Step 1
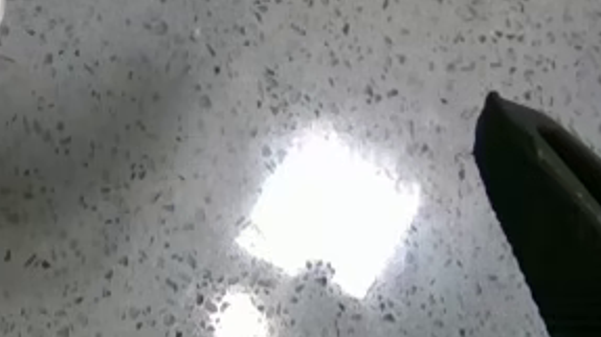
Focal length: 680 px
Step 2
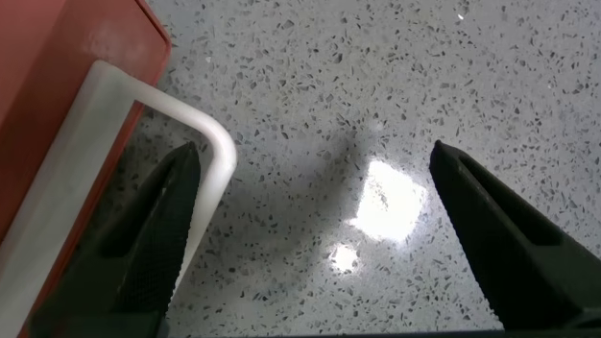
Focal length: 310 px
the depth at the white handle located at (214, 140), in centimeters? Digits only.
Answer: 11.4
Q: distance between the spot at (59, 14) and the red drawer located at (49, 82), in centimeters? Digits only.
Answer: 1.8
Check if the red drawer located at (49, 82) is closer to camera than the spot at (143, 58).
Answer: yes
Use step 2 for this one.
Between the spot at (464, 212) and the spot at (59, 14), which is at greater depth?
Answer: spot at (464, 212)
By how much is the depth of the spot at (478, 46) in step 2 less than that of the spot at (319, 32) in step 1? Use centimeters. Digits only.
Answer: 5.0
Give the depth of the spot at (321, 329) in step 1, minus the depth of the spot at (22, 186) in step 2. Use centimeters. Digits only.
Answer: 14.5
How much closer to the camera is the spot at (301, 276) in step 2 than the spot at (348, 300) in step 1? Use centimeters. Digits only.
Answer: 7.1
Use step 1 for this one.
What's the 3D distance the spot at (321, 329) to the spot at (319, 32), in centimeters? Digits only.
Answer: 9.9
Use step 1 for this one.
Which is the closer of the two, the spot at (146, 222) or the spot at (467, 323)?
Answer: spot at (146, 222)
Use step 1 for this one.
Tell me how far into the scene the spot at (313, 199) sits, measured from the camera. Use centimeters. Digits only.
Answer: 22.9
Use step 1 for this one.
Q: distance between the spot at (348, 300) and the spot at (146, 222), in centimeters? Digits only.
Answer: 7.5
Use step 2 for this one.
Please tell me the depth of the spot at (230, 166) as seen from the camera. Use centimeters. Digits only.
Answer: 11.5
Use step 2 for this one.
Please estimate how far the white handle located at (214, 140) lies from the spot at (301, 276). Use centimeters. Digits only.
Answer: 9.2
